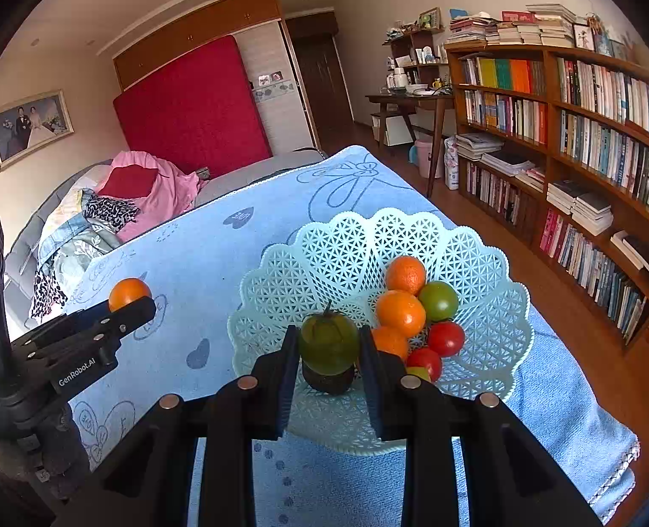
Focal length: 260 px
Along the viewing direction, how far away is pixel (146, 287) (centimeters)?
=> 17.1cm
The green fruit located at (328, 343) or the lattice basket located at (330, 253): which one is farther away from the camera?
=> the lattice basket
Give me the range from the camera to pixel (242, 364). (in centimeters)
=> 14.8cm
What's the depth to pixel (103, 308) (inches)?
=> 6.2in
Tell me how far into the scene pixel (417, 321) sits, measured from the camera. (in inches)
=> 7.0in
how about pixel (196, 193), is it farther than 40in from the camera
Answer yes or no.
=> yes
